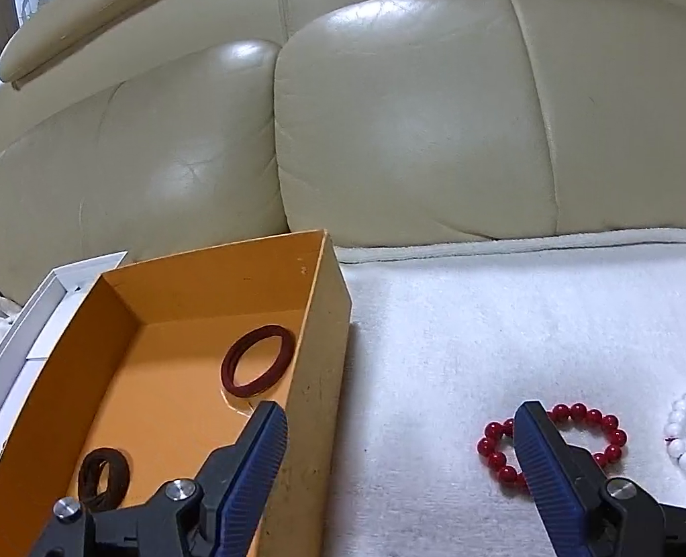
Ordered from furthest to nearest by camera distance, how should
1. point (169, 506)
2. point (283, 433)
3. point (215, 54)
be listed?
point (215, 54), point (283, 433), point (169, 506)

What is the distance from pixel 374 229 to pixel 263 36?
315 mm

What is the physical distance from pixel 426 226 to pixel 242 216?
183 mm

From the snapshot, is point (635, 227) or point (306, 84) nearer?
point (635, 227)

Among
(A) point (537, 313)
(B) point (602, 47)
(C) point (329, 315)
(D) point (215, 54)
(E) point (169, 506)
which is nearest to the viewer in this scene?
(E) point (169, 506)

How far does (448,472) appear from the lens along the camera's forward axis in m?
0.175

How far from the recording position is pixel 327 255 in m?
0.229

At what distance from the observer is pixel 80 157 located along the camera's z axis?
0.424 metres

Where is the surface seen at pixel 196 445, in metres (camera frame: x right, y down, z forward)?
(-0.088, 0.095, 0.216)

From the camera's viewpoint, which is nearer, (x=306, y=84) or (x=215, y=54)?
(x=306, y=84)

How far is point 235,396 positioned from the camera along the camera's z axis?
234mm

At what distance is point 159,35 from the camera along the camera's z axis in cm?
47.0

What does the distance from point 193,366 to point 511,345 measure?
20.9 cm

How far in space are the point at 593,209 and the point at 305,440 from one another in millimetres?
281

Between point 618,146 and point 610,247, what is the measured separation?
86 millimetres

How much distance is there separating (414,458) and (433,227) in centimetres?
19.8

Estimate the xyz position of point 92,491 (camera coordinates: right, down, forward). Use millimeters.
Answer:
(-164, 128, 199)

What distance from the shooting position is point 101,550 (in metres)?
0.062

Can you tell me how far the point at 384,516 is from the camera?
0.165 meters

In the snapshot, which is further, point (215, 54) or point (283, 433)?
point (215, 54)

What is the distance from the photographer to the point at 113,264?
378 millimetres

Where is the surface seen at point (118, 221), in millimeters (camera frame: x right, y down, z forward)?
(-247, -64, 402)

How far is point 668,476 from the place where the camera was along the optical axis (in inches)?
5.24
